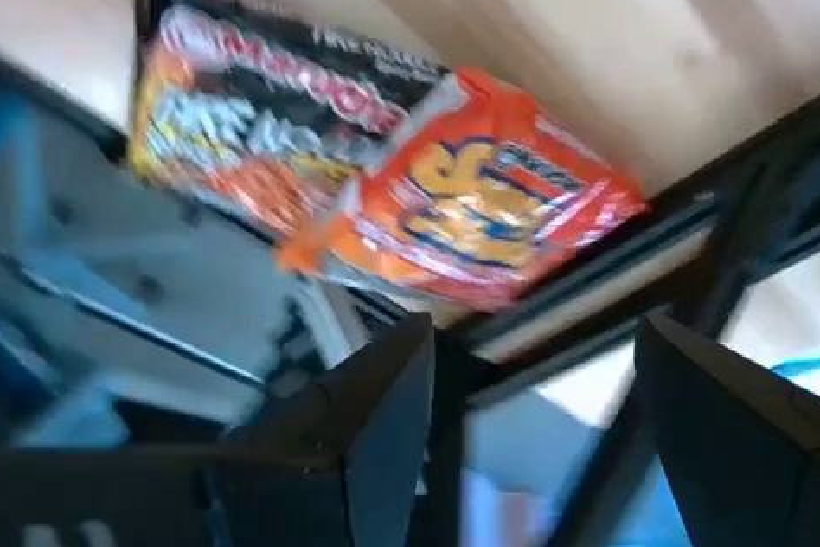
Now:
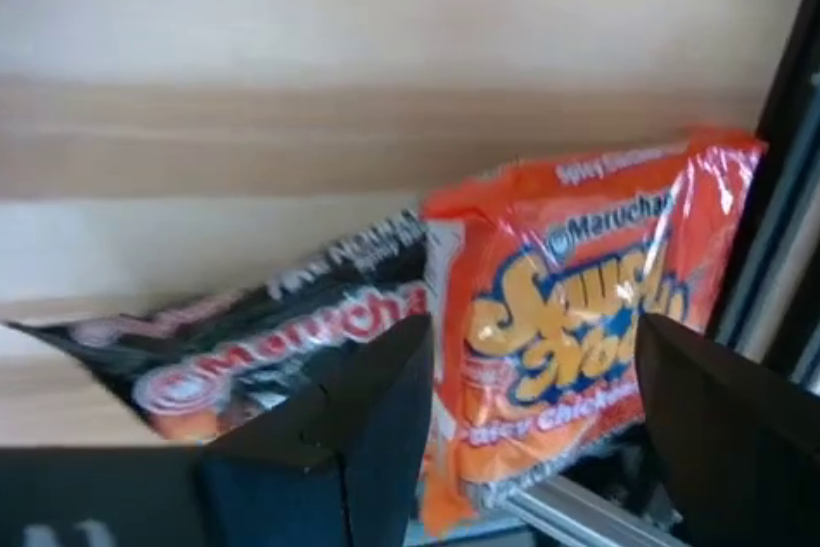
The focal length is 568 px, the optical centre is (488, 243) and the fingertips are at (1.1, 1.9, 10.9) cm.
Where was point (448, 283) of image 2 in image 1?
[429, 123]
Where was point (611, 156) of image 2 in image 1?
[571, 136]
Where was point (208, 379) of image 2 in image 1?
[218, 49]
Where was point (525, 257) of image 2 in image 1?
[486, 145]
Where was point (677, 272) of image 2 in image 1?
[545, 234]
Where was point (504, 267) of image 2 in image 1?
[471, 140]
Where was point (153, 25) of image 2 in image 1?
out of view
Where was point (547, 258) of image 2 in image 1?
[496, 156]
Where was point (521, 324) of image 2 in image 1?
[451, 181]
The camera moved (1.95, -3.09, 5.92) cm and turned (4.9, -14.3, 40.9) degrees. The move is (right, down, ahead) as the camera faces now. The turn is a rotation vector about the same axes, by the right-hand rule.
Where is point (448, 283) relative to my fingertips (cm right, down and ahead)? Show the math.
In image 1: (429, 123)
Lens distortion: small
With the camera's turn undone = (429, 123) rotated by (-4.9, 14.3, -40.9) degrees = (513, 188)
Shift in y = 188 - 283 = -95 px
Pixels from centre = 188 - 243 = -55 px
Depth = (focal length × move down - pixels from centre × move ahead) / shift = (568 × (-3.09) - (-55) × 5.92) / (-95) = (-1755.12 - (-325.6)) / (-95) = -1429.52 / (-95) = 15.0 cm
Right of the camera = (x - centre x) × depth / focal length = (448 - 488) × 15.0 / 568 = -1.1 cm
Down from the camera = (y - centre y) × depth / focal length = (283 - 243) × 15.0 / 568 = 1.1 cm
Offset = (right, down, depth) - fingertips = (-1.1, 1.1, 15.0) - (1.1, 1.9, 10.9) = (-2.2, -0.8, 4.1) cm
Is that point where the fingertips would close? no
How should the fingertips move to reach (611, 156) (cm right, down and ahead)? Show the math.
In image 1: (571, 136)
Lens distortion: small
With the camera's turn undone = (571, 136) rotated by (-4.9, 14.3, -40.9) degrees = (630, 99)
Shift in y = 99 - 156 = -57 px
Pixels from centre = 99 - 243 = -144 px
Depth = (focal length × move down - pixels from centre × move ahead) / shift = (568 × (-3.09) - (-144) × 5.92) / (-57) = (-1755.12 - (-852.48)) / (-57) = -902.64 / (-57) = 15.8 cm
Right of the camera = (x - centre x) × depth / focal length = (611 - 488) × 15.8 / 568 = 3.4 cm
Down from the camera = (y - centre y) × depth / focal length = (156 - 243) × 15.8 / 568 = -2.4 cm
Offset = (right, down, depth) - fingertips = (3.4, -2.4, 15.8) - (1.1, 1.9, 10.9) = (2.3, -4.3, 4.9) cm
Is that point where the fingertips would close? no
